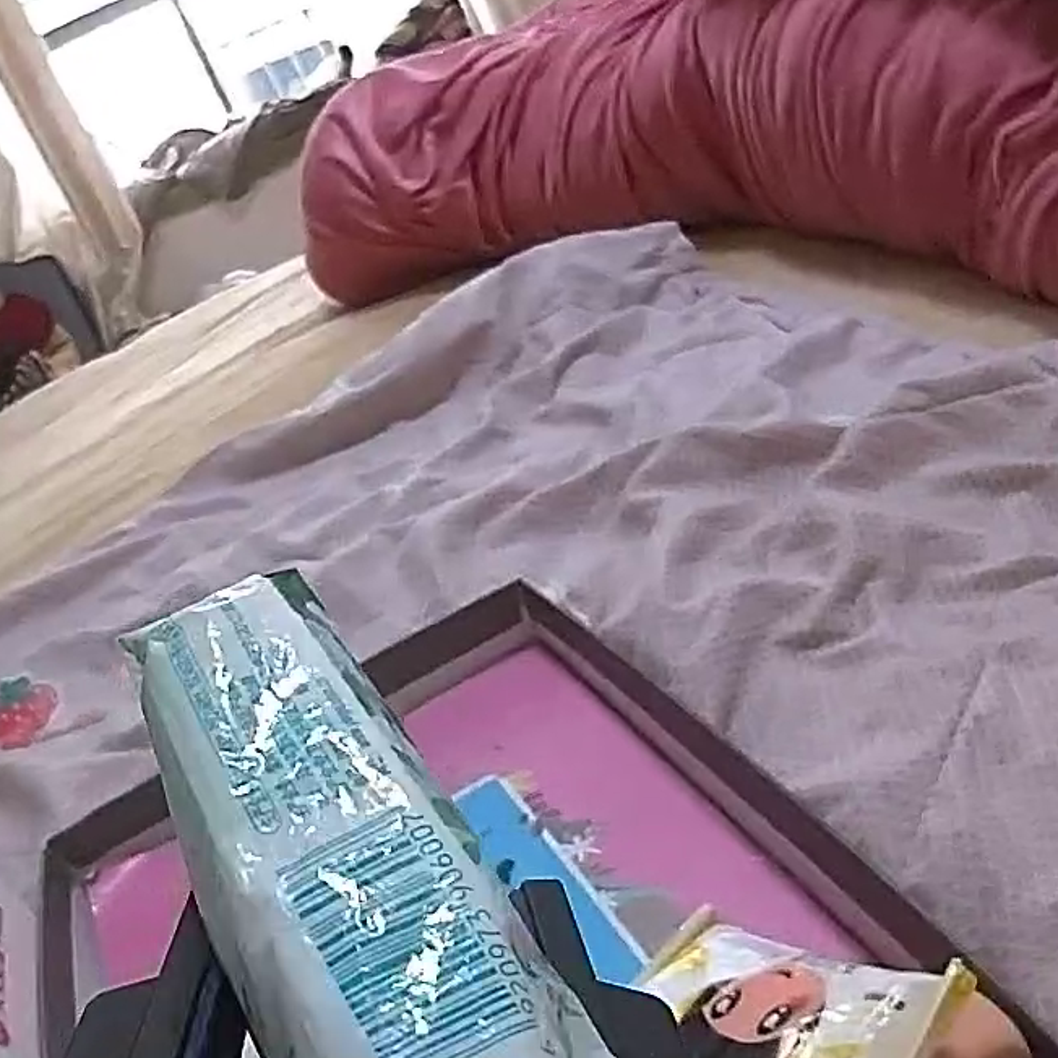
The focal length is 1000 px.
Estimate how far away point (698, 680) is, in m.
0.343
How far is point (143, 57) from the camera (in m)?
3.074
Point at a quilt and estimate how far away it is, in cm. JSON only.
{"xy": [971, 85], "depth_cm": 43.3}
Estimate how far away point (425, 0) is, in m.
2.661
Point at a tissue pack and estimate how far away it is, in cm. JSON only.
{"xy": [356, 916], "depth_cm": 8.6}
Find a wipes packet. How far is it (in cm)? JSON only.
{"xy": [794, 1034], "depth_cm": 17.8}
